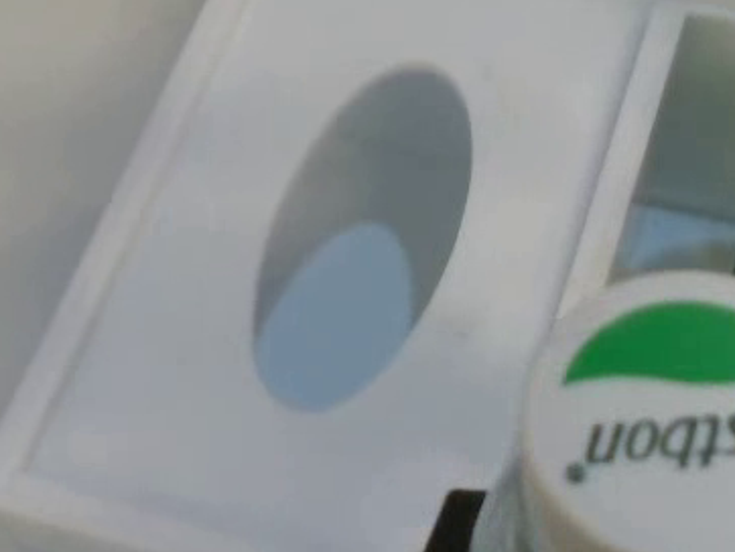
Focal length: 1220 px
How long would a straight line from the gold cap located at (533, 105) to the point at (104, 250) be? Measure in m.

No gold cap in view, so I can't say.

How much distance lies between the point at (646, 313) and the point at (581, 185), point to point? Measure in m.

0.131 m

What distance separates the point at (585, 386) from the camera? Measure in m.

0.125 m

In this picture, how far from the camera is the cap? Measure in m.

0.119 m

